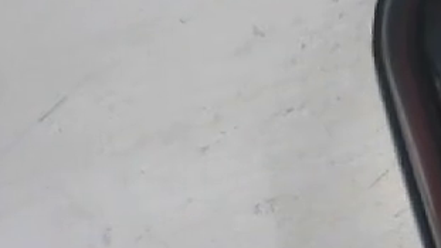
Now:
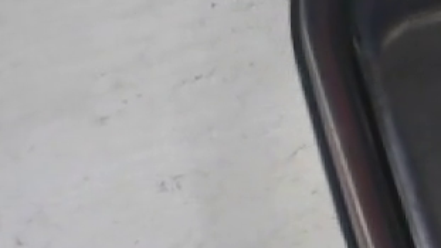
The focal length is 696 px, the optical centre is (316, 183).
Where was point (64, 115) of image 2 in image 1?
[170, 144]
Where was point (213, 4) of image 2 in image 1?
[303, 46]
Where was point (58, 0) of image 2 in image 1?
[166, 43]
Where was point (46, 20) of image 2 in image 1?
[155, 61]
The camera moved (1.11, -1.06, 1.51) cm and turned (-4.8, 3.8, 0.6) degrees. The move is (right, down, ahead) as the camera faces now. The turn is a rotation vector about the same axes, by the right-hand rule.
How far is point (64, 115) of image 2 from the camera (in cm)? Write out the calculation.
Match in image 1: (170, 144)
Lens distortion: small
Without the rotation = (170, 144) rotated by (4.8, -3.8, -0.6) degrees = (119, 86)
Disparity in x = 119 - 64 = 55 px
Pixels from centre = 119 - 316 = -197 px
Depth = (focal length × move right - pixels from centre × move ahead) / disparity = (696 × 1.11 - (-197) × 1.51) / 55 = (772.56 - (-297.47)) / 55 = 1070.03 / 55 = 19.5 cm
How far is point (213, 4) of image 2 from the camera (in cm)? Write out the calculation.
Match in image 1: (303, 46)
Lens distortion: small
Without the rotation = (303, 46) rotated by (4.8, -3.8, -0.6) degrees = (254, -16)
Disparity in x = 254 - 213 = 41 px
Pixels from centre = 254 - 316 = -62 px
Depth = (focal length × move right - pixels from centre × move ahead) / disparity = (696 × 1.11 - (-62) × 1.51) / 41 = (772.56 - (-93.62)) / 41 = 866.18 / 41 = 21.1 cm
